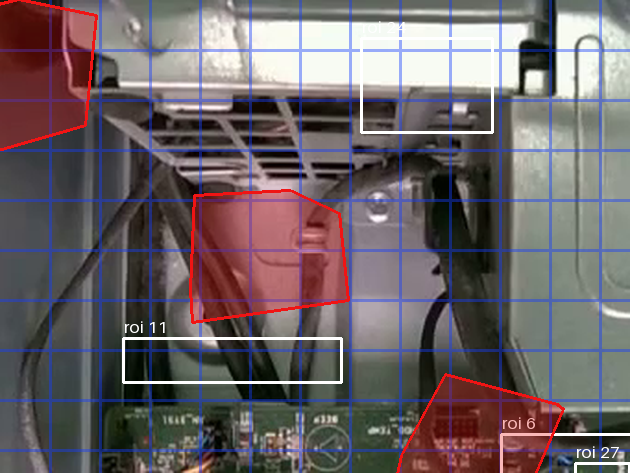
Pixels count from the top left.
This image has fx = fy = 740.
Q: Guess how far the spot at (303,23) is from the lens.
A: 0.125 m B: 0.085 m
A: A
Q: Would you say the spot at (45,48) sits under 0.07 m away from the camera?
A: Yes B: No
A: B
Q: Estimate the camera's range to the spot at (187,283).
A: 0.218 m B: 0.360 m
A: A
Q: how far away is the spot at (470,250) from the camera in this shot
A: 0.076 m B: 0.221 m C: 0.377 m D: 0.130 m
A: D
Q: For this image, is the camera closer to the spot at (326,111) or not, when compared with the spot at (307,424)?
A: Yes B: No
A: A
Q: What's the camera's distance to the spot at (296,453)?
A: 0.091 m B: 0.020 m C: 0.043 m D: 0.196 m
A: D
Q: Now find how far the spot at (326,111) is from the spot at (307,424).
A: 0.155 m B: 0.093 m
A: B
